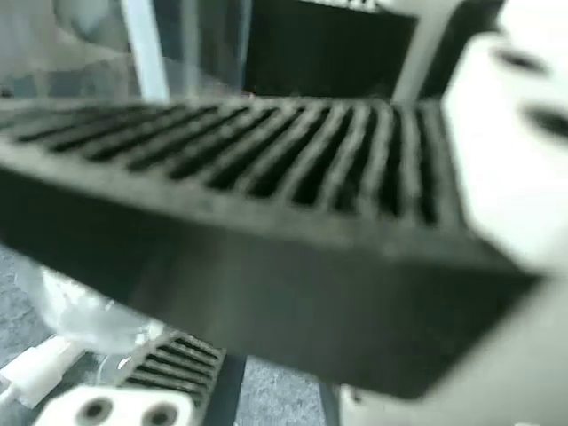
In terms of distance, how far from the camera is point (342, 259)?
0.114 ft

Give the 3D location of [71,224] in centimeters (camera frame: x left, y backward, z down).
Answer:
(2.3, -4.3, 0.1)

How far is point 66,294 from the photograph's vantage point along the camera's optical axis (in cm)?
23.0

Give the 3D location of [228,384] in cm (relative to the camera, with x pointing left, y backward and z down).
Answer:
(1.3, -9.6, 4.1)

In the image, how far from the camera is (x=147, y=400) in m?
0.07

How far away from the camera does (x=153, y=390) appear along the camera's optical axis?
0.08 meters

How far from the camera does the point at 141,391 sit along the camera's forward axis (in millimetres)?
76

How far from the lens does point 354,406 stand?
0.07m

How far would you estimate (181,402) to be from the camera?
0.07 metres

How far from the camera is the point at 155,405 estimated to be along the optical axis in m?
0.07

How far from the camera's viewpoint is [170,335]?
3.81 inches
